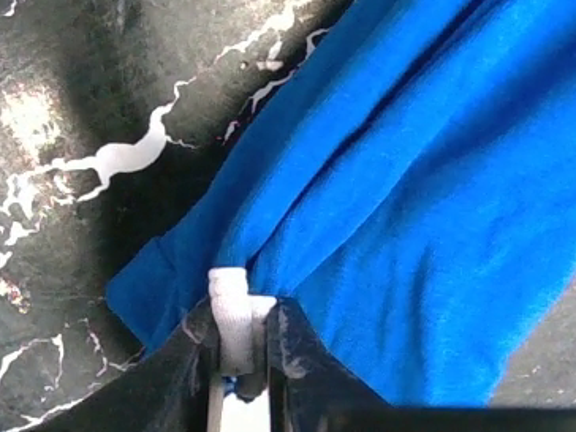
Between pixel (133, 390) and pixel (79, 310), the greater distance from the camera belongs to pixel (79, 310).
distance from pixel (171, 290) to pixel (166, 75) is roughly 49 mm
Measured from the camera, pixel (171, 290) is 157 mm away.
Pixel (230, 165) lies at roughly 154 mm from the camera.
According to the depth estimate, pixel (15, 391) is 171 mm from the camera.
